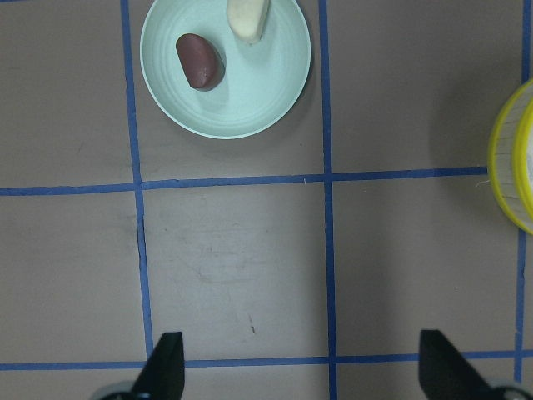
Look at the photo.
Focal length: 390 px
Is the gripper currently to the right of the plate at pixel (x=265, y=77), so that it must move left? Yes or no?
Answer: yes
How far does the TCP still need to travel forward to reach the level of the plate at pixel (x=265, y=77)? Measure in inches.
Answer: 12.9
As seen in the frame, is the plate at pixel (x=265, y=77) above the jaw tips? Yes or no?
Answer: yes
